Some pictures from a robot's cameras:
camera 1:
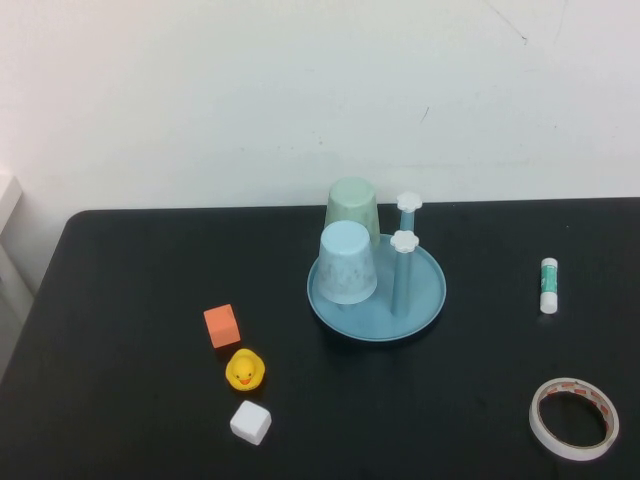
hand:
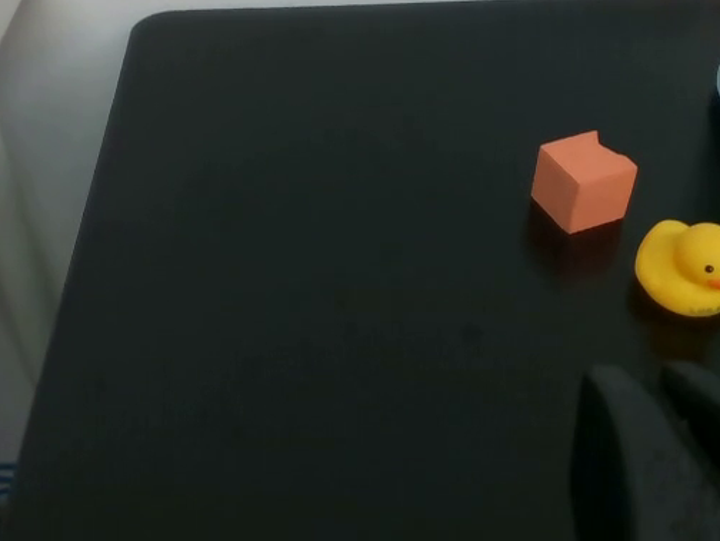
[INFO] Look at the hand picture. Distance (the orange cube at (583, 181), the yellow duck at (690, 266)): 7 cm
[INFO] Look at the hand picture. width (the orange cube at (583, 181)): 6 cm
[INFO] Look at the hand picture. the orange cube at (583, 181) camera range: 47 cm
